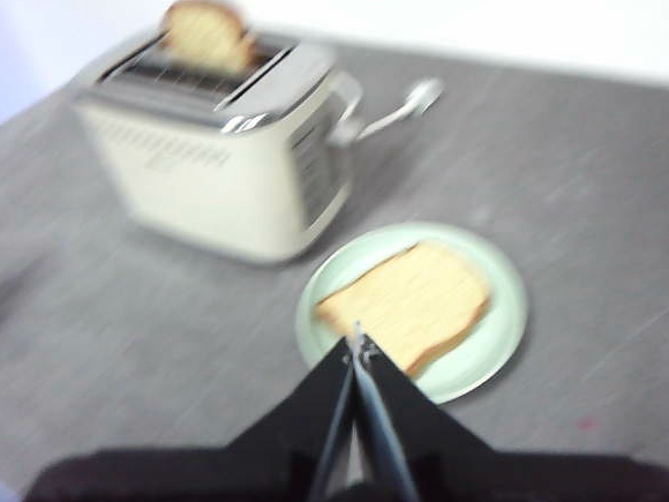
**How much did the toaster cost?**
Can't tell from the photo

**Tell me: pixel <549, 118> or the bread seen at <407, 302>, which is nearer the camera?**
the bread seen at <407, 302>

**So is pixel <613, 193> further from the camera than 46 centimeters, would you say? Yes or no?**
yes

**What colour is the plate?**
Pale green

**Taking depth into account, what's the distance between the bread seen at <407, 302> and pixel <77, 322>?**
about 33 centimeters

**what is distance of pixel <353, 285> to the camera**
about 50 centimeters

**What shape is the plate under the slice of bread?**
The plate is round.

